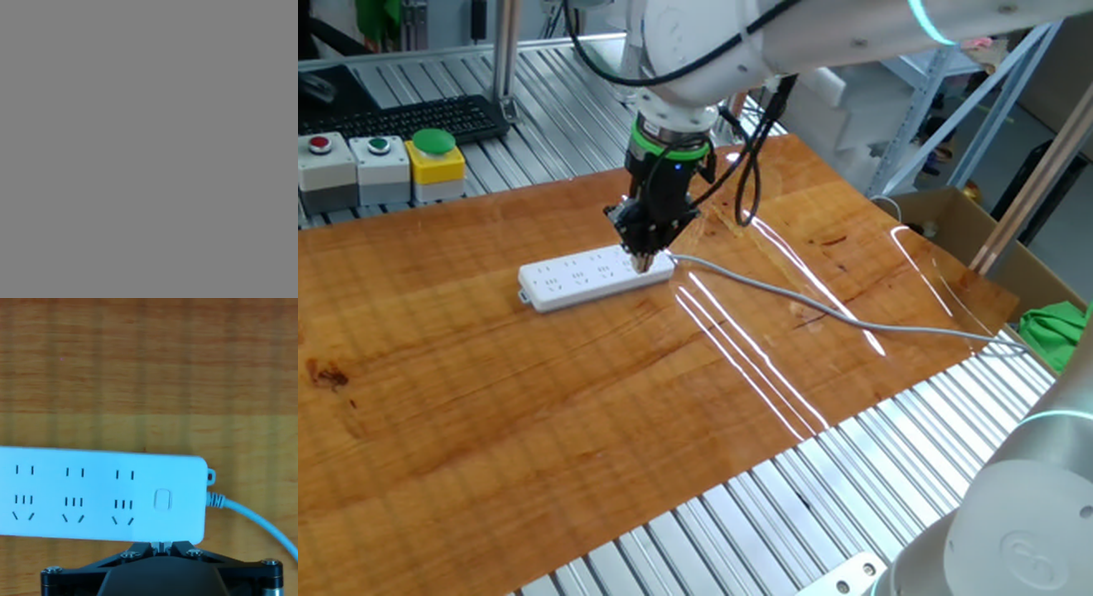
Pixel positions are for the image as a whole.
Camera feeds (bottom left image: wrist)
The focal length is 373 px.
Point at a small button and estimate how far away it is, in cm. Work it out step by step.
Location: (161, 501)
Edge pixels: (162, 488), (162, 510)
Apparent size = 510 - 488 = 22 px
True size ~ 1.8 cm
Distance from the camera = focal length * true size / apparent size = 373 * 1.8 / 22 = 30.5 cm
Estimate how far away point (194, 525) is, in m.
0.311
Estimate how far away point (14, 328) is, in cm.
33.2
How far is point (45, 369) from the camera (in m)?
0.334
